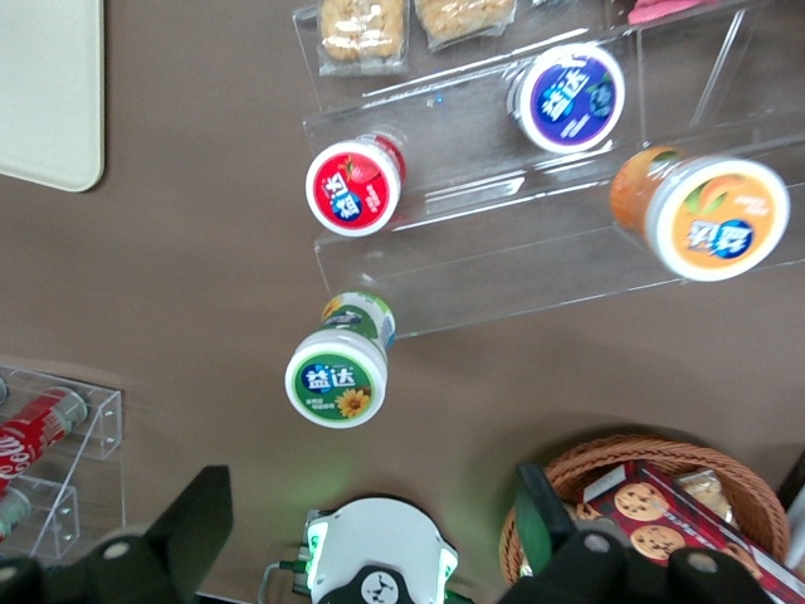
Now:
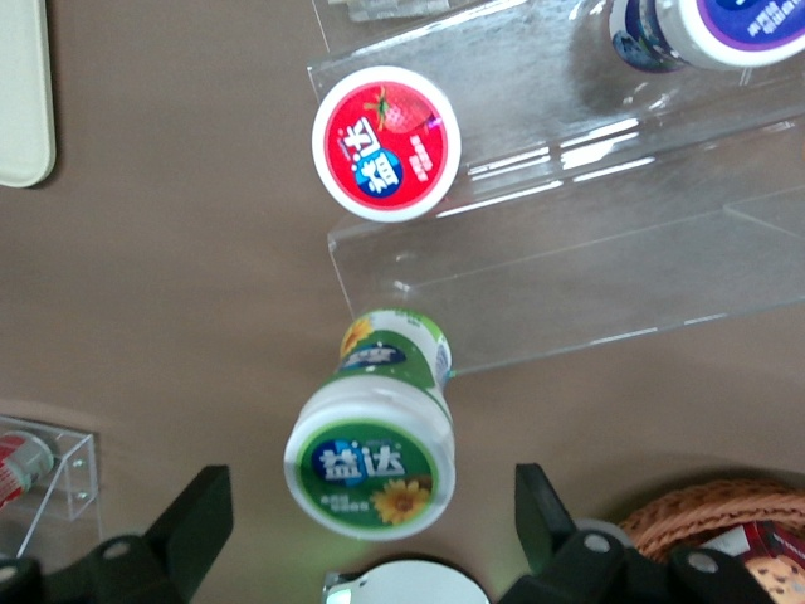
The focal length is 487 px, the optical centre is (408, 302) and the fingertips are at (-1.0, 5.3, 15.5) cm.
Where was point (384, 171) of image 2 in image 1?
[350, 205]
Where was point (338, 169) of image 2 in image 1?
[321, 202]
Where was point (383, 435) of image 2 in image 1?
[343, 362]
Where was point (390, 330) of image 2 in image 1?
[353, 305]
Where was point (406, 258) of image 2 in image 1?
[366, 259]
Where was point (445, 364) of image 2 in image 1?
[390, 329]
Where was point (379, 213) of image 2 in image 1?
[346, 230]
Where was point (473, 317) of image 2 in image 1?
[410, 299]
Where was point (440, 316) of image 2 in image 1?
[388, 297]
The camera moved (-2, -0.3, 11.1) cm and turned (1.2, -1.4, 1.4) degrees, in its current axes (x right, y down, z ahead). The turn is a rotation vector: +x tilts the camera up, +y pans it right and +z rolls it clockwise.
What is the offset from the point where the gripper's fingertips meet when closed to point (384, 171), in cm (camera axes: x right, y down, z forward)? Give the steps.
Same point in image 1: (350, 205)
Lens distortion: small
Without the rotation = (350, 205) rotated by (-1.2, 1.4, -1.4) degrees = (360, 217)
Parallax in y = 217 - 171 = 46 px
Pixels from centre = 217 - 302 = -85 px
Depth = (focal length · move down - pixels from centre · move ahead) / parallax = (487 · (-0.3) - (-85) · 11.1) / 46 = (-146.1 - (-943.5)) / 46 = 797.4 / 46 = 17.3 cm
Right of the camera = (x - centre x) · depth / focal length = (384 - 408) · 17.3 / 487 = -0.9 cm
Down from the camera = (y - centre y) · depth / focal length = (171 - 302) · 17.3 / 487 = -4.7 cm
From the fingertips = (right, down, depth) - fingertips = (-0.9, -4.7, 17.3) - (-1.0, 5.3, 15.5) = (0.1, -10.0, 1.8) cm
If I closed now, would that point be between the fingertips? no
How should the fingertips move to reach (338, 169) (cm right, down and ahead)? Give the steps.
Same point in image 1: (321, 202)
Lens distortion: small
Without the rotation = (321, 202) rotated by (-1.2, 1.4, -1.4) degrees = (331, 215)
Parallax in y = 215 - 169 = 46 px
Pixels from centre = 215 - 302 = -87 px
Depth = (focal length · move down - pixels from centre · move ahead) / parallax = (487 · (-0.3) - (-87) · 11.1) / 46 = (-146.1 - (-965.7)) / 46 = 819.6 / 46 = 17.8 cm
Right of the camera = (x - centre x) · depth / focal length = (338 - 408) · 17.8 / 487 = -2.6 cm
Down from the camera = (y - centre y) · depth / focal length = (169 - 302) · 17.8 / 487 = -4.9 cm
From the fingertips = (right, down, depth) - fingertips = (-2.6, -4.9, 17.8) - (-1.0, 5.3, 15.5) = (-1.6, -10.2, 2.3) cm
If I closed now, would that point be between the fingertips? no
